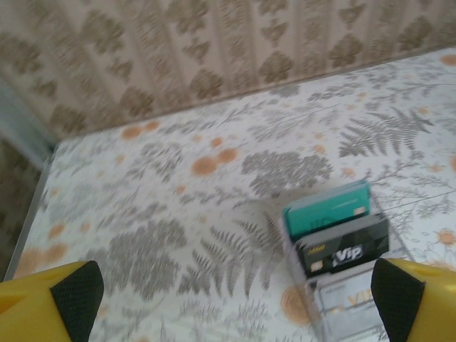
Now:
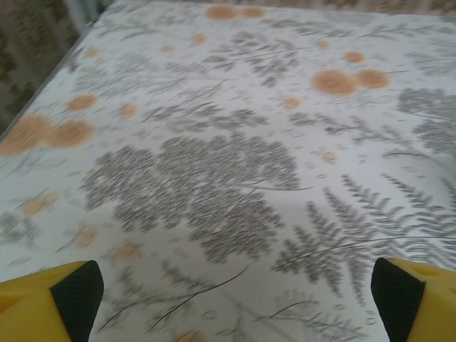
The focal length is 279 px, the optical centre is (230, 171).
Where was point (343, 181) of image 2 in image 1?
[210, 232]
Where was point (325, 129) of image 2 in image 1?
[200, 201]
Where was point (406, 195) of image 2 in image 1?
[244, 229]
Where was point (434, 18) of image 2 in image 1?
[266, 93]
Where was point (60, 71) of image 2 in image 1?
[37, 212]
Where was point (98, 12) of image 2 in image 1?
[49, 151]
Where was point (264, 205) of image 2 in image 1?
[169, 260]
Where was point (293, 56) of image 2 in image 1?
[179, 154]
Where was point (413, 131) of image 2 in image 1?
[250, 185]
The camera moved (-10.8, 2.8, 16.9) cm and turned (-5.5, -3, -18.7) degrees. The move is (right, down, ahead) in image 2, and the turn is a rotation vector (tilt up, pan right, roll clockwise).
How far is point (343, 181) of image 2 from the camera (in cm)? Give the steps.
In image 1: (210, 232)
Lens distortion: small
With the camera's turn undone = (210, 232) rotated by (5.5, 3, 18.7) degrees = (211, 198)
Shift in x = 211 - 343 = -132 px
Pixels from centre = 211 - 230 = -19 px
Depth = (focal length * move right - pixels from centre * move ahead) / shift = (279 * (-10.8) - (-19) * 16.9) / (-132) = (-3013.2 - (-321.1)) / (-132) = -2692.1 / (-132) = 20.4 cm
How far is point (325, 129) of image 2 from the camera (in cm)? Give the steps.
In image 1: (200, 201)
Lens distortion: small
With the camera's turn undone = (200, 201) rotated by (5.5, 3, 18.7) degrees = (211, 166)
Shift in x = 211 - 325 = -114 px
Pixels from centre = 211 - 230 = -19 px
Depth = (focal length * move right - pixels from centre * move ahead) / shift = (279 * (-10.8) - (-19) * 16.9) / (-114) = (-3013.2 - (-321.1)) / (-114) = -2692.1 / (-114) = 23.6 cm
